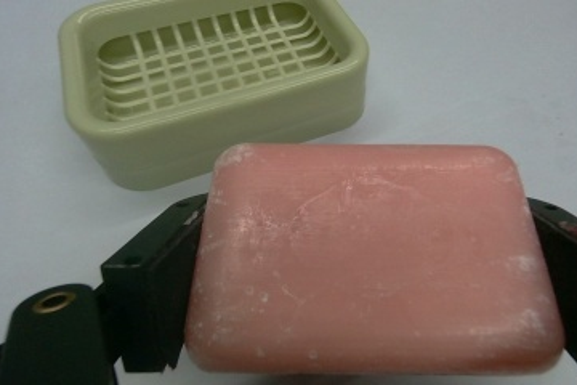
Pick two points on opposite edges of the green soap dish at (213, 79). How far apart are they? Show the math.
Physical size ≈ 11.8 cm
Opposite edges: (64, 95), (364, 95)
Size in the image = 364 − 64 = 300 px
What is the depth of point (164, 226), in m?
0.075
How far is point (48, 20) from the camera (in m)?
0.201
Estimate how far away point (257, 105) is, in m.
0.135
